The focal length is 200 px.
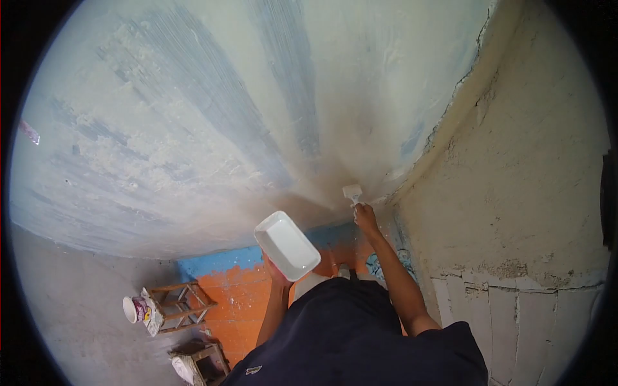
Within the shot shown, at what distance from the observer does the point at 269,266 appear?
0.540m

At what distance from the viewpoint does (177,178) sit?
17.15 inches

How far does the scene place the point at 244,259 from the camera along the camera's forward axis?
1.616 meters

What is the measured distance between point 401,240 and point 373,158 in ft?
3.563

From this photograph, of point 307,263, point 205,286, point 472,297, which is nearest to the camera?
point 307,263

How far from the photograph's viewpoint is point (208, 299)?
155.7 cm

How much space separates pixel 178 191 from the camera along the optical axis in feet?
1.622

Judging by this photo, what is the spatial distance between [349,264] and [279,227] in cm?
105.9

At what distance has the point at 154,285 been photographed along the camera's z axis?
4.507ft

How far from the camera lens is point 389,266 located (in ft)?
1.545

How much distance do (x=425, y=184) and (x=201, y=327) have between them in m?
2.306

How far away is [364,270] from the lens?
58.15 inches

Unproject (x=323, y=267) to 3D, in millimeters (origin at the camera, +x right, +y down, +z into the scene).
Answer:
(75, 529, 1508)

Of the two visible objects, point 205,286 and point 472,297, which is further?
point 205,286

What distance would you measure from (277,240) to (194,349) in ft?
6.264

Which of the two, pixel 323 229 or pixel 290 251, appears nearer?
pixel 290 251

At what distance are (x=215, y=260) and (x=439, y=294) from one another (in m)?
1.874

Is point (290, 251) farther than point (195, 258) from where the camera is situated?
No

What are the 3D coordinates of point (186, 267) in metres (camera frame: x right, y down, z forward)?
(-1.305, 0.689, 1.650)

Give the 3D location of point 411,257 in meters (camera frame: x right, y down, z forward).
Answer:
(0.755, 0.442, 1.350)

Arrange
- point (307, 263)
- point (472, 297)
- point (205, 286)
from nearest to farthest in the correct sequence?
point (307, 263)
point (472, 297)
point (205, 286)

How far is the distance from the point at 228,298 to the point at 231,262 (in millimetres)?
355

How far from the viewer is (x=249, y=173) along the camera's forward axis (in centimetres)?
52.9
